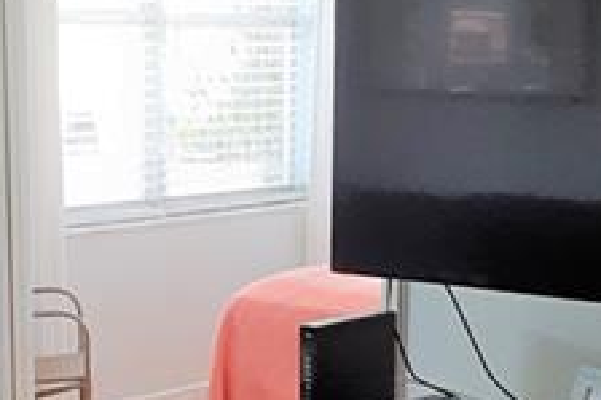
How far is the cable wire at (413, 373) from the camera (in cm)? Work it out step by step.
Endpoints: (389, 316), (451, 398)
Physical size ≈ 23.9 cm
Apparent size = sqrt((451 - 389)^2 + (398 - 316)^2) = 103 px
Focal length ≈ 1610 px
Distance = focal length * physical size / apparent size = 1610 * 23.9 / 103 = 373.6 cm
